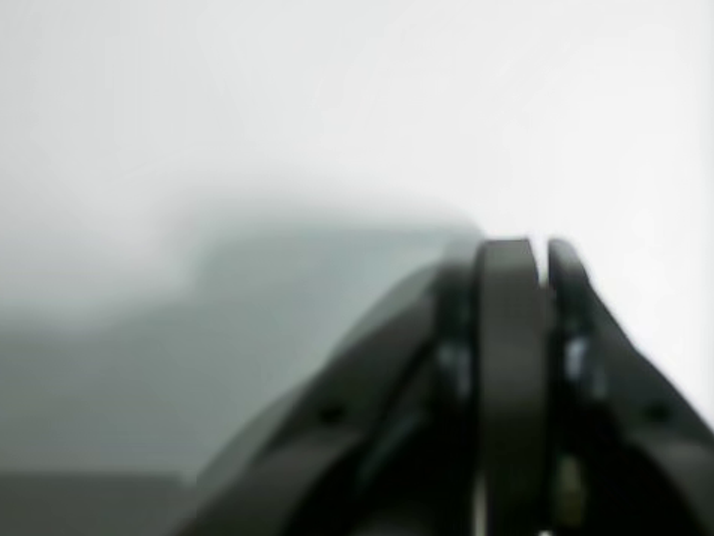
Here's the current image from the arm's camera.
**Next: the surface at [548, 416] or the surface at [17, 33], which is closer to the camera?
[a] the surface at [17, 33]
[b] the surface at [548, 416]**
[b]

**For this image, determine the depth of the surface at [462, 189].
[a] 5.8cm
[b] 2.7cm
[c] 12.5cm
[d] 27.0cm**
[c]

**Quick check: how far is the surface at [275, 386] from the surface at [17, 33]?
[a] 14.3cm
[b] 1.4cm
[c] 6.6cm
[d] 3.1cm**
[c]

